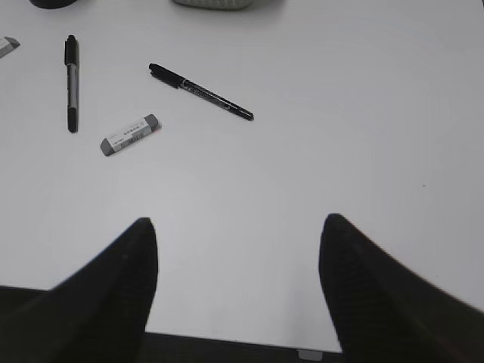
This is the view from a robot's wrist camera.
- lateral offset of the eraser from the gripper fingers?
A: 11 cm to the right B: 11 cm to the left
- B
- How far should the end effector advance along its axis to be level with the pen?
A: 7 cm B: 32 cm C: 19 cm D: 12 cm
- B
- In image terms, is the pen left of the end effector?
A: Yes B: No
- A
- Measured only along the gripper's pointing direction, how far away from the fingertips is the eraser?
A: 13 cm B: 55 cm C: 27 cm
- C
